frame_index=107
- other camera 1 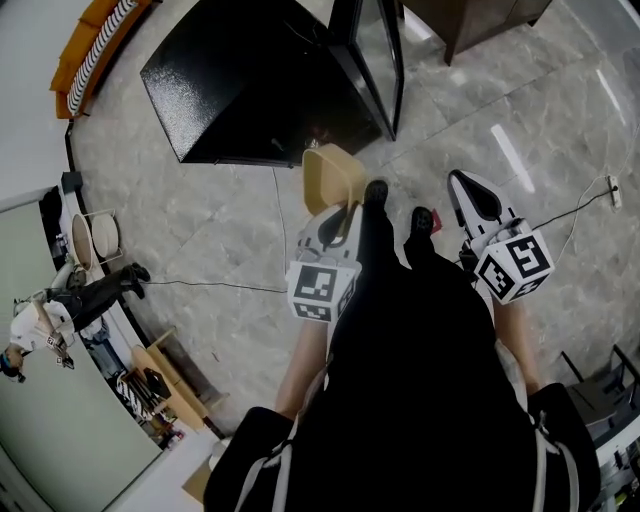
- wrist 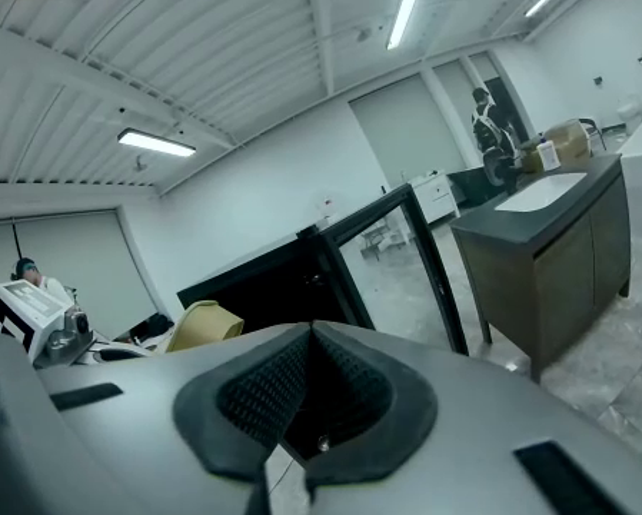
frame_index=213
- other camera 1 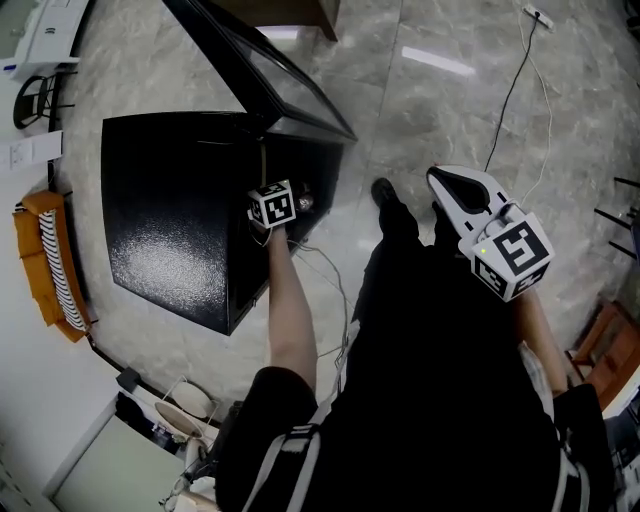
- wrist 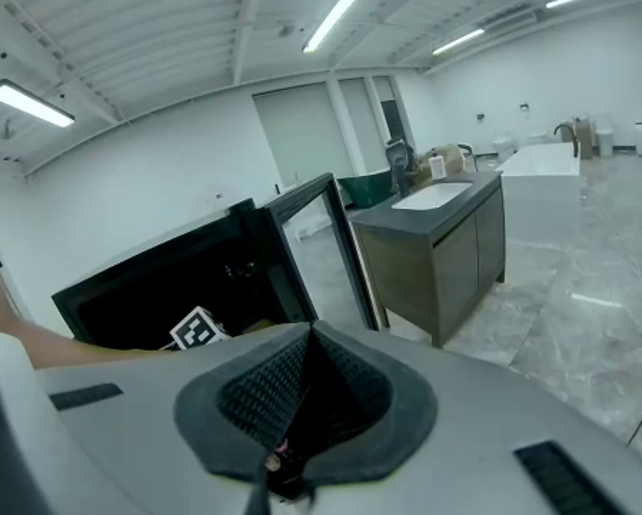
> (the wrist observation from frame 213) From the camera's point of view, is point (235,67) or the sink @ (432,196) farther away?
point (235,67)
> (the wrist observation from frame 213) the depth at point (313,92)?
11ft
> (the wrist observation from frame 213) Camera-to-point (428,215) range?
3ft
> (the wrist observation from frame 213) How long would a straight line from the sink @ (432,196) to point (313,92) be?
12ft
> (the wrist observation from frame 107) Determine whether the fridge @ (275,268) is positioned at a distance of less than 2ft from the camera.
yes
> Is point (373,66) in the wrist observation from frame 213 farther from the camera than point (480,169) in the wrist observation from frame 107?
yes
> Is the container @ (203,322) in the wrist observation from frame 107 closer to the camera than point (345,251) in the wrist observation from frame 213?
yes
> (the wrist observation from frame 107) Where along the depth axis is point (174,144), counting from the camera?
7ft
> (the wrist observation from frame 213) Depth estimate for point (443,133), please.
15ft
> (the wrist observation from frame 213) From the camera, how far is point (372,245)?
3ft
